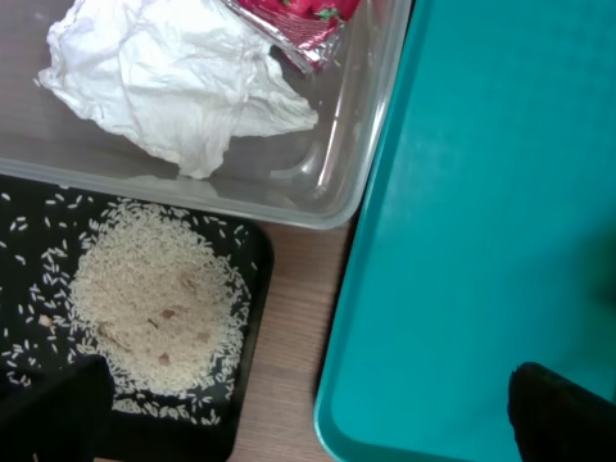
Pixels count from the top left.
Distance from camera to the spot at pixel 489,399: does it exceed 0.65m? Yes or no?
No.
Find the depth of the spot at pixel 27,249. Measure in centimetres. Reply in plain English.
The spot at pixel 27,249 sits 30cm from the camera.
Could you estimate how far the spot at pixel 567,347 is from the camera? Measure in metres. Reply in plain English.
The distance between the lens and the spot at pixel 567,347 is 0.33m.
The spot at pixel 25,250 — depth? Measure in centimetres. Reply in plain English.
The spot at pixel 25,250 lies at roughly 30cm from the camera.
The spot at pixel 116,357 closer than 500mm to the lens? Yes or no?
Yes.
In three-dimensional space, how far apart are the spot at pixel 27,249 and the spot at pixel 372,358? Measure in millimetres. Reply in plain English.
Taking depth into account, the spot at pixel 27,249 and the spot at pixel 372,358 are 270mm apart.
